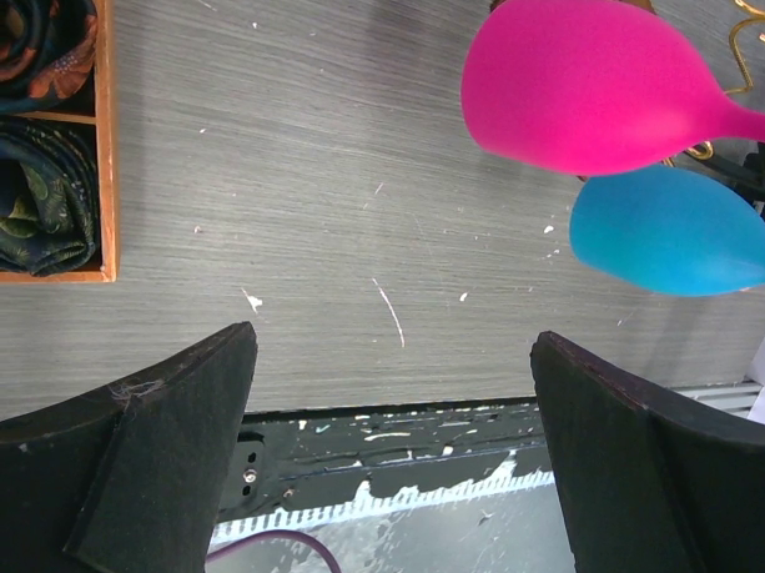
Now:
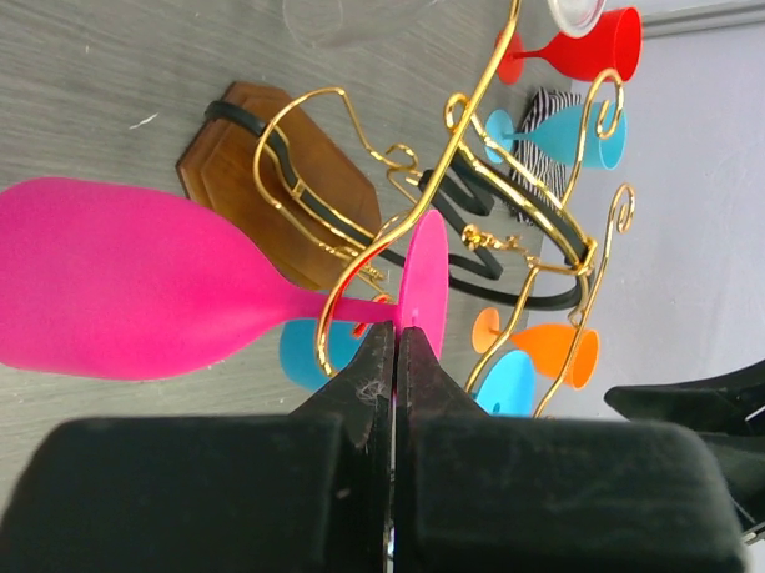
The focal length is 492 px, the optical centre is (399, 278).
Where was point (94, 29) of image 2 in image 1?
out of view
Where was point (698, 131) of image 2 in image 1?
out of view
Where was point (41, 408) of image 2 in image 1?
[340, 242]
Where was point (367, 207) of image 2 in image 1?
hidden
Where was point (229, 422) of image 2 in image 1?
on the gripper
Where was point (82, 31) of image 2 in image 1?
out of view
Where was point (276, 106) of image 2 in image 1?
out of view
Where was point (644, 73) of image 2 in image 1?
out of view
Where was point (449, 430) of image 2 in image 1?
on the gripper
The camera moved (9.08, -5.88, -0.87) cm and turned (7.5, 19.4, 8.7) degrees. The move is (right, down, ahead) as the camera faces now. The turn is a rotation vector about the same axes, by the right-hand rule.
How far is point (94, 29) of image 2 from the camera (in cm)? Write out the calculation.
In image 1: out of view, so can't triangulate
Depth by eye: about 33.4 cm
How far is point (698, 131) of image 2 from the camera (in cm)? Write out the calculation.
In image 1: out of view, so can't triangulate
Depth by eye: about 75.8 cm
